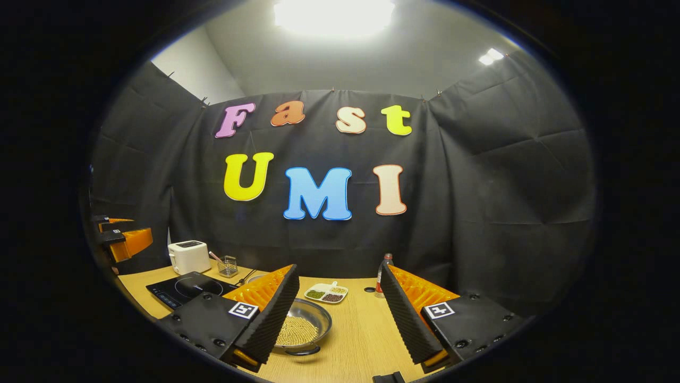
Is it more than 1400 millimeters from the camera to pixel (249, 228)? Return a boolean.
false

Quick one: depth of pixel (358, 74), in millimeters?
approximately 1485 millimeters

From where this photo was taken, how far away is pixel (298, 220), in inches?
approximately 34.0 inches

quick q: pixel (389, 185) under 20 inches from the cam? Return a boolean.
false

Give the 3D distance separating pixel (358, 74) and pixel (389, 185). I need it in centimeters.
approximately 163.0 centimeters

